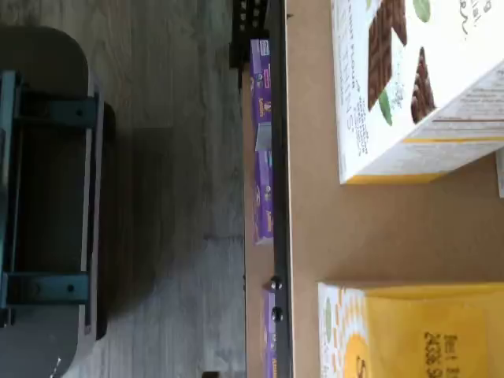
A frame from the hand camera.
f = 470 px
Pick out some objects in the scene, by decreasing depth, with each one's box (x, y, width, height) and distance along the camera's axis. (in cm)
1. purple box: [250, 39, 22, 112], 77.1 cm
2. purple box: [254, 151, 19, 93], 73.7 cm
3. purple box: [263, 290, 14, 88], 70.9 cm
4. white cardboard box: [332, 0, 172, 183], 15.8 cm

